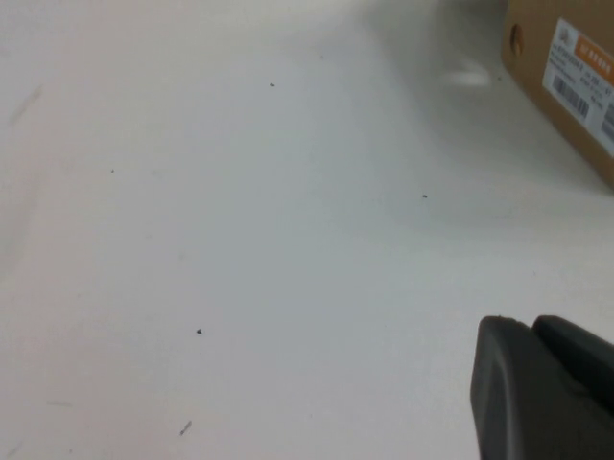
proximity winner the spot at (224, 357) vs the box located at (566, 78): the spot at (224, 357)
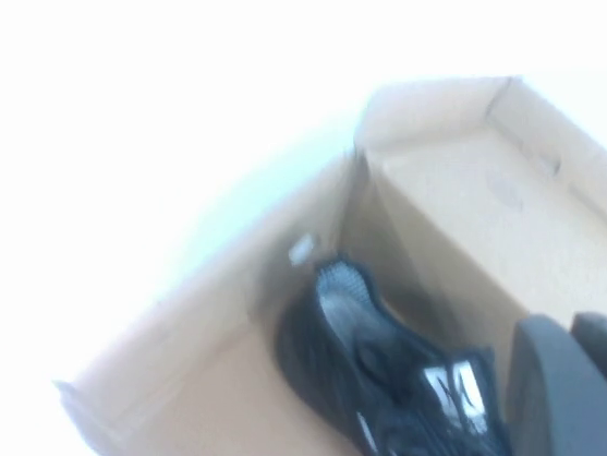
proximity winner the spot at (182, 376) vs the spot at (377, 432): the spot at (377, 432)
